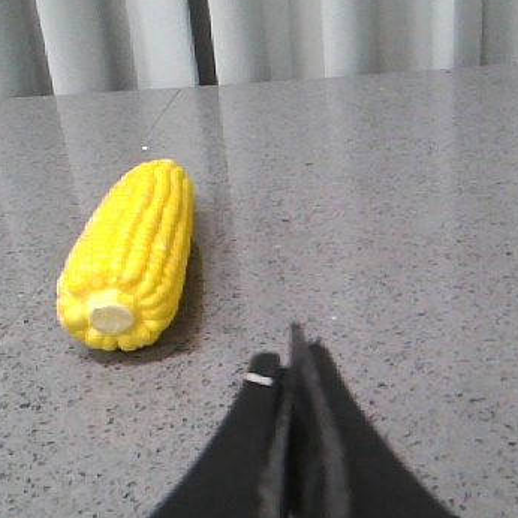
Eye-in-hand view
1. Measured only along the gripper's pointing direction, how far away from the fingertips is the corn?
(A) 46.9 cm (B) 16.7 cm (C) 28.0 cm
(B)
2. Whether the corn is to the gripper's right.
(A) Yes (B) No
(B)
